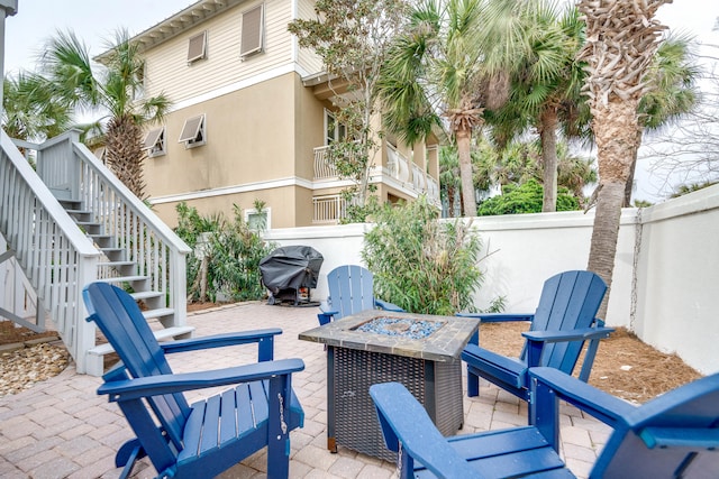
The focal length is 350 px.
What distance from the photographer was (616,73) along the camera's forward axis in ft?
13.4

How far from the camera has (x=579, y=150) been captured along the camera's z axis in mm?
10367

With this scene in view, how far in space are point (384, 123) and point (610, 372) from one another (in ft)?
21.7

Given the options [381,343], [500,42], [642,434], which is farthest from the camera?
[500,42]

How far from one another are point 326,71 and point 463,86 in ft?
17.6

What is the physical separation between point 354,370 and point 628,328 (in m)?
4.73

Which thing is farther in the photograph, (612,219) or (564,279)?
(612,219)

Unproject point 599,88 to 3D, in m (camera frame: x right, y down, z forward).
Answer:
(2.94, -1.86, 4.24)

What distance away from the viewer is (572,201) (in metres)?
13.4

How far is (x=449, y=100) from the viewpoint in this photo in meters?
6.38

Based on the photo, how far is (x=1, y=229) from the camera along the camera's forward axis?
4.28 metres

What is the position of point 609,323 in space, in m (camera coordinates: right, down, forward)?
(3.62, 1.22, 5.01)

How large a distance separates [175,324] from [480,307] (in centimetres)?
466

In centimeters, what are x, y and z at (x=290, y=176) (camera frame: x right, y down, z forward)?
(-209, -190, 1046)

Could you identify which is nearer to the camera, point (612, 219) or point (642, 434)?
point (642, 434)

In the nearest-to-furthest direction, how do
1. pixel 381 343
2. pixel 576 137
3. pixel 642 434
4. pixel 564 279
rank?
pixel 642 434 < pixel 381 343 < pixel 564 279 < pixel 576 137

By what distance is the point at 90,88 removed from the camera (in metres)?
7.24

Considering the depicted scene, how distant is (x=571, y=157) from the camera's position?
17562 mm

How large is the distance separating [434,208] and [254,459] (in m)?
4.44

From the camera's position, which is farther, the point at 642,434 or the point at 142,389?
the point at 142,389

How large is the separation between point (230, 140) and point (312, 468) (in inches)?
449

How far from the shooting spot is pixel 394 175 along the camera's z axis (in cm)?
1168

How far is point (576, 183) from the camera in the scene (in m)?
18.5
